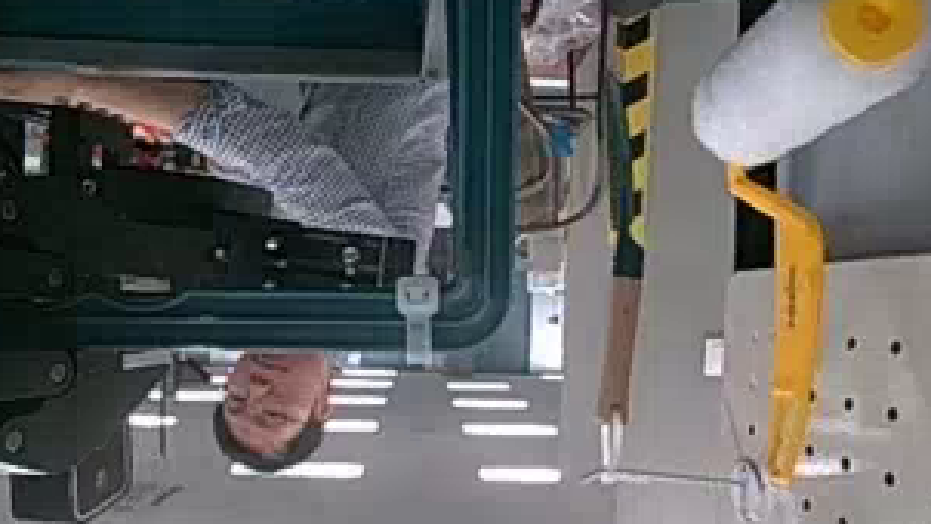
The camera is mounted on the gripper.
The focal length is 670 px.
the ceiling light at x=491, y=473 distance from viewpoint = 3777 millimeters
